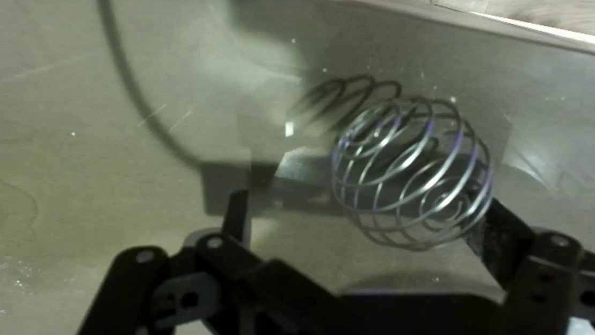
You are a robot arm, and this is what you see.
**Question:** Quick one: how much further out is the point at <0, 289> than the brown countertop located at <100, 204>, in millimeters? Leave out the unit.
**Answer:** 32

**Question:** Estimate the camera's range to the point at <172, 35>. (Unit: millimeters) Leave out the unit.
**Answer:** 150

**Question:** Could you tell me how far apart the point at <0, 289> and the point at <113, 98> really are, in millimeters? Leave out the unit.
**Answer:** 145

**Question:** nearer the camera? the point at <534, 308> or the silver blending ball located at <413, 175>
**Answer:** point at <534, 308>

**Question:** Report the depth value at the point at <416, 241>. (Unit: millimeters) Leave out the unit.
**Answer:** 181

